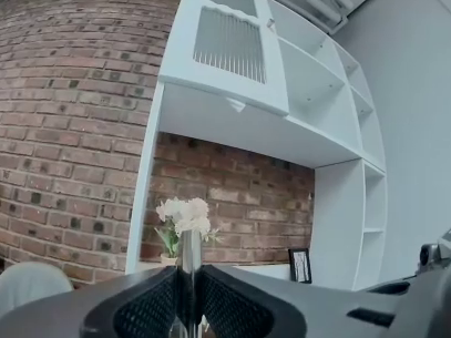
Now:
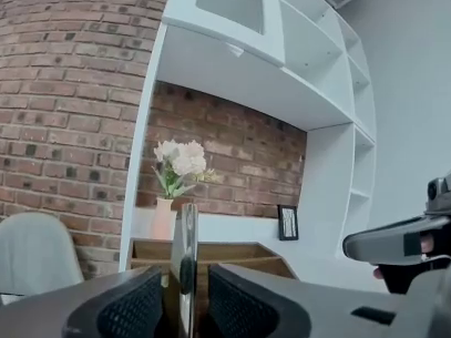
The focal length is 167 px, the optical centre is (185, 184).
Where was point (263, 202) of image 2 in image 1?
[273, 246]
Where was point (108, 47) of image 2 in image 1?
[111, 95]
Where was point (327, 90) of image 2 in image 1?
[331, 124]
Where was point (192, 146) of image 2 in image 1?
[195, 204]
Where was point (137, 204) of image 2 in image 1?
[141, 256]
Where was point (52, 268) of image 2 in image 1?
hidden
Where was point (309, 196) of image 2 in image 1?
[321, 237]
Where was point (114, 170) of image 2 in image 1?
[118, 221]
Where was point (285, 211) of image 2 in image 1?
[296, 254]
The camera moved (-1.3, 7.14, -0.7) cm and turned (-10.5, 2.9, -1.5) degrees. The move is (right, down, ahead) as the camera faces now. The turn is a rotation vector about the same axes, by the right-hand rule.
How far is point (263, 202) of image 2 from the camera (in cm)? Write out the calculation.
Same point in image 1: (273, 246)
Lens distortion: too large to triangulate
Depth: about 71.9 cm
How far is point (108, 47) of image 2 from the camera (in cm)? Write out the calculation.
Same point in image 1: (111, 95)
Lens distortion: too large to triangulate
Depth: about 49.6 cm
